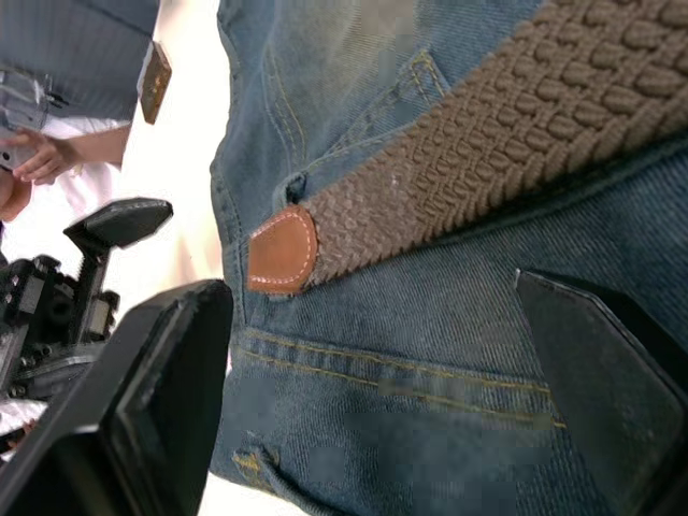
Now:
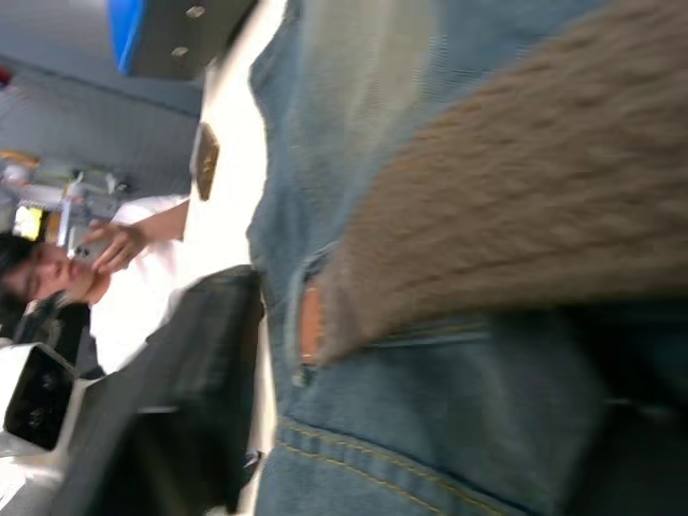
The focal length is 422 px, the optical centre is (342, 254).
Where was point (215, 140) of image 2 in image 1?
[166, 62]
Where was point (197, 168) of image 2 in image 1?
[143, 88]
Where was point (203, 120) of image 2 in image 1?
[155, 40]
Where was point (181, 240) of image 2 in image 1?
[117, 163]
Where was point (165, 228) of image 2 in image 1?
[98, 149]
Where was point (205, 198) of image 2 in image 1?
[151, 120]
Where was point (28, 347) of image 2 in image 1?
out of view
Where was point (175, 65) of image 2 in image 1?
out of view
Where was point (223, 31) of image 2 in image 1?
out of view
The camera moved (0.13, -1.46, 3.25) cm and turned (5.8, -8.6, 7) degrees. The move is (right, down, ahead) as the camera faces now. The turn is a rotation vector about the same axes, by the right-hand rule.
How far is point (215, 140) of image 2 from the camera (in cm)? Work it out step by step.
Same point in image 1: (166, 62)
Lens distortion: small
Corrected for the turn = (166, 62) rotated by (-5.8, 8.6, -7) degrees = (224, 137)
Shift in x = 224 - 215 = 9 px, too small to triangulate
Depth: about 51.0 cm
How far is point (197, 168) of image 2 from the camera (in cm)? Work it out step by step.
Same point in image 1: (143, 88)
Lens distortion: small
Corrected for the turn = (143, 88) rotated by (-5.8, 8.6, -7) degrees = (206, 163)
Shift in x = 206 - 197 = 9 px, too small to triangulate
Depth: about 54.6 cm
